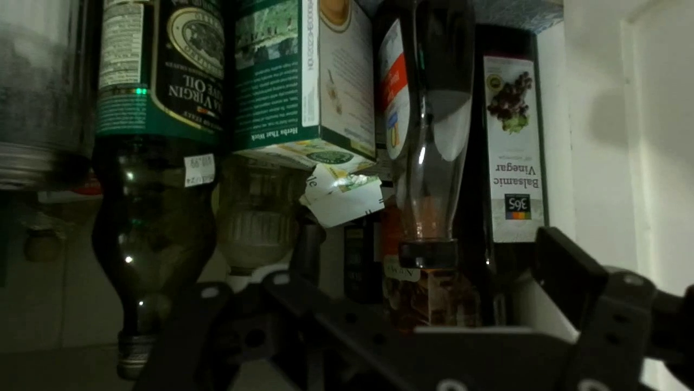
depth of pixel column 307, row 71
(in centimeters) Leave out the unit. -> 22.9
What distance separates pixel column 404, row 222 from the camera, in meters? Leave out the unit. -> 0.268
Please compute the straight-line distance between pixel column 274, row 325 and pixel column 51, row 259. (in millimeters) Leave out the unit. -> 366
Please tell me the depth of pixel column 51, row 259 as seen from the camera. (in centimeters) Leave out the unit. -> 37.1
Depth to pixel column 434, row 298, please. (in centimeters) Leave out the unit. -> 34.2
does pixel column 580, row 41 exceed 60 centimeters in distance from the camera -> no
